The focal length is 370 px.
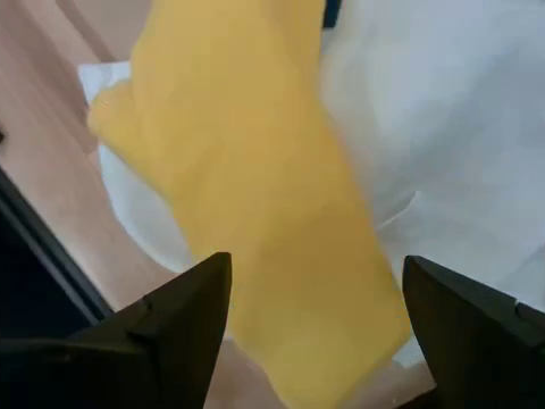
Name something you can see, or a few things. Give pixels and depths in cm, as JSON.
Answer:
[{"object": "white cloth", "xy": [487, 125], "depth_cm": 12.9}, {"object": "yellow sponge", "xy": [260, 169], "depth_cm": 13.6}]

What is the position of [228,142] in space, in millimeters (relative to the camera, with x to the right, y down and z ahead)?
(-16, -23, 137)

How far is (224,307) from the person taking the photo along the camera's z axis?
0.10 meters

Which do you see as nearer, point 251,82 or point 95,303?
point 251,82

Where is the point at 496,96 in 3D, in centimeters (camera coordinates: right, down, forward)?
(7.8, -3.7, 12.5)

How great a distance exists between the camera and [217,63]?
13.4cm

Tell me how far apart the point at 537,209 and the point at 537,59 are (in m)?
0.06

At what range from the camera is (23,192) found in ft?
0.77

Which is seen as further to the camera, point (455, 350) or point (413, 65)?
point (413, 65)

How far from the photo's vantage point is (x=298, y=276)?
0.14m

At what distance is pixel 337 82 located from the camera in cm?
13.4

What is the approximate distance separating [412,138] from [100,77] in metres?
0.17

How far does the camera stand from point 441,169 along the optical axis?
0.440 feet

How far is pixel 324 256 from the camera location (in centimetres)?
13.6

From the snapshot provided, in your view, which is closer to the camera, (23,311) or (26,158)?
(26,158)

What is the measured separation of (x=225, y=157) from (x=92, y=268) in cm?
15.0

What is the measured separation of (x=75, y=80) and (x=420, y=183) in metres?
0.20

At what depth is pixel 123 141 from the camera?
13.9 cm
